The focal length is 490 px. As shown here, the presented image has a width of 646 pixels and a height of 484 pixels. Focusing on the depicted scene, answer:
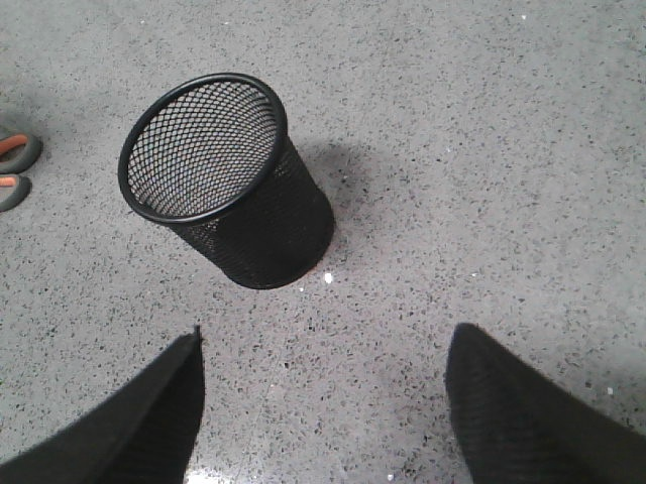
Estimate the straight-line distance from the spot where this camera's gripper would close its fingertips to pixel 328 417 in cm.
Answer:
15.4

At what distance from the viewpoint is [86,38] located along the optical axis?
19.21 inches

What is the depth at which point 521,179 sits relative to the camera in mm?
289

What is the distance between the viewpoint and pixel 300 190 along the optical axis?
0.26 metres

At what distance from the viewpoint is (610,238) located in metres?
0.26

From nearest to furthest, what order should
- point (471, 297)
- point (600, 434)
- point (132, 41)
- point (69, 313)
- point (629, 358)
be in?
point (600, 434), point (629, 358), point (471, 297), point (69, 313), point (132, 41)

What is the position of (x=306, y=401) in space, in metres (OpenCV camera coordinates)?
(-0.011, 0.091, 0.264)

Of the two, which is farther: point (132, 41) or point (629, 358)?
point (132, 41)

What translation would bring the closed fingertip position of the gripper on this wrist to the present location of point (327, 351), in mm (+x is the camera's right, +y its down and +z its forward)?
(0, 35, 157)

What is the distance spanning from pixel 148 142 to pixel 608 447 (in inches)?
9.95

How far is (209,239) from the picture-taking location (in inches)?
9.45

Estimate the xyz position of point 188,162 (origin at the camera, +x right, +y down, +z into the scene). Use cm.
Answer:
(-8.2, -4.1, 29.4)

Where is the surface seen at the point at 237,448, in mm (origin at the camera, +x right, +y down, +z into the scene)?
(-47, 115, 263)

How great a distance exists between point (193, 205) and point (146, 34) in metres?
0.24

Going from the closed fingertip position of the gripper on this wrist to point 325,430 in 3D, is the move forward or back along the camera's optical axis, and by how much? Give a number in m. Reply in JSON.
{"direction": "forward", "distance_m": 0.138}

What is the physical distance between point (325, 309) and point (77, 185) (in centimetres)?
23.8

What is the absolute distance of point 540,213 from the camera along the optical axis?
0.28 m

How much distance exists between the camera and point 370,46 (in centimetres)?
37.5

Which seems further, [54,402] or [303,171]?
[54,402]

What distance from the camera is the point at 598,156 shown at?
0.28 m

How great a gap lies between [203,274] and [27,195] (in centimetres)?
19.3

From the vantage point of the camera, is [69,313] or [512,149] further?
[69,313]

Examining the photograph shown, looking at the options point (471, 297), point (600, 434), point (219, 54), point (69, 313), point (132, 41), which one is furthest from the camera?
point (132, 41)

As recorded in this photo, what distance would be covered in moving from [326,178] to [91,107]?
24.2 centimetres

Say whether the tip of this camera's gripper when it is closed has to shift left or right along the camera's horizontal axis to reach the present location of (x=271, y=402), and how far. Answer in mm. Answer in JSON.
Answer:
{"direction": "left", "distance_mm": 31}

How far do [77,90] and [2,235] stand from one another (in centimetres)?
14.8

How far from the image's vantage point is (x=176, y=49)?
44.0cm
